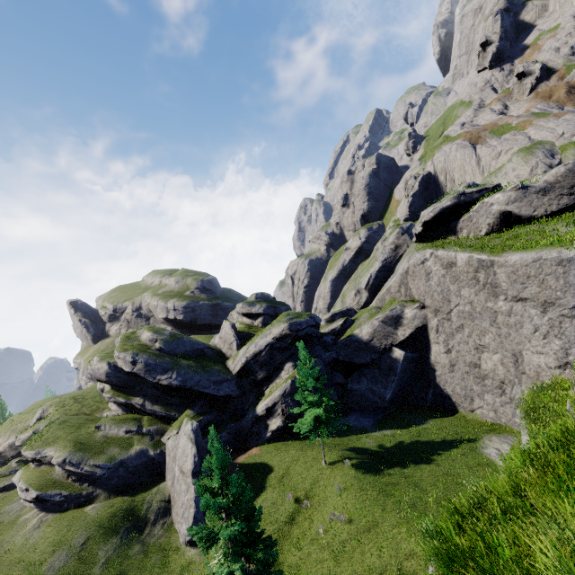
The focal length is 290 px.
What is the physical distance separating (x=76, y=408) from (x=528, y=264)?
5277 centimetres

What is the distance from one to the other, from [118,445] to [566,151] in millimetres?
64805

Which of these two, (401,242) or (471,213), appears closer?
(471,213)

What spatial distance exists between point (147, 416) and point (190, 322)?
976 inches

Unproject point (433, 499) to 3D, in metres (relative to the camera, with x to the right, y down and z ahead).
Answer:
(9.66, 14.01, 19.03)

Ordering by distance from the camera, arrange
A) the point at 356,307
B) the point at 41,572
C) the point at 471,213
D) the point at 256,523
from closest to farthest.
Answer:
the point at 256,523 → the point at 41,572 → the point at 471,213 → the point at 356,307

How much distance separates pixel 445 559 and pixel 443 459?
19797 millimetres

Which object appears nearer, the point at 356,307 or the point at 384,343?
the point at 384,343

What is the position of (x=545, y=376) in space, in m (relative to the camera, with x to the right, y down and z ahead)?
(19.99, 6.92, 22.25)

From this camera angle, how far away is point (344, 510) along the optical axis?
19734 mm

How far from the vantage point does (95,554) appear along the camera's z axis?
21844 mm

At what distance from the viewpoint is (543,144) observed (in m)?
40.3

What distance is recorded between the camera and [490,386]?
2723 cm

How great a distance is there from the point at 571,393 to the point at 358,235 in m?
53.1

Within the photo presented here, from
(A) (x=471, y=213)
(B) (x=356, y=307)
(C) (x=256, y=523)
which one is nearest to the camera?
(C) (x=256, y=523)

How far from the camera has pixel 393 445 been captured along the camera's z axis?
2658 centimetres

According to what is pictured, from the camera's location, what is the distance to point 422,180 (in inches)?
2149

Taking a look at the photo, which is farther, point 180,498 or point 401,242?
point 401,242

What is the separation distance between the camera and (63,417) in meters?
37.2

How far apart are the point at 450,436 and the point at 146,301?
193 ft

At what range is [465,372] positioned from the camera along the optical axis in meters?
29.8

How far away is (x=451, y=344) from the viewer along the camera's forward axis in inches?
1212

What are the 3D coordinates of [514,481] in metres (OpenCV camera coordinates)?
(5.98, 5.10, 7.58)
